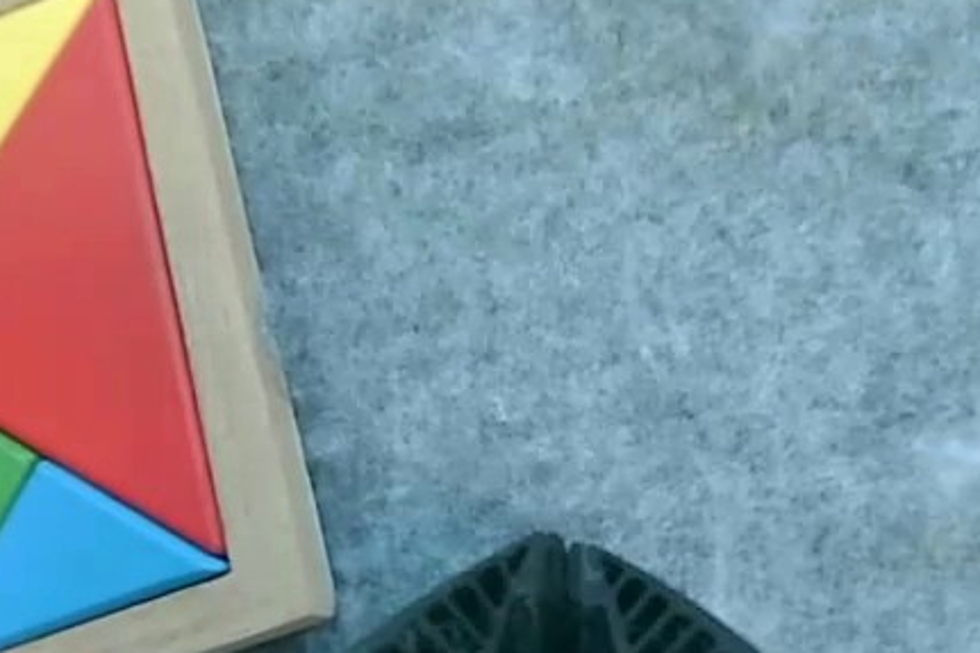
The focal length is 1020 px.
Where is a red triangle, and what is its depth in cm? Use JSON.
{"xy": [39, 319], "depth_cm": 15.5}
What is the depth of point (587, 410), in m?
0.149
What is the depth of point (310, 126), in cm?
16.6
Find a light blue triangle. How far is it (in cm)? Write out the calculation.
Pixel: (69, 558)
Edges: (27, 479), (76, 623)
Apparent size = sqrt((76 - 27)**2 + (623 - 479)**2) = 152 px
Physical size ~ 2.2 cm
Depth = focal length * physical size / apparent size = 1020 * 2.2 / 152 = 14.8 cm
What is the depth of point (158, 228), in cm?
15.7
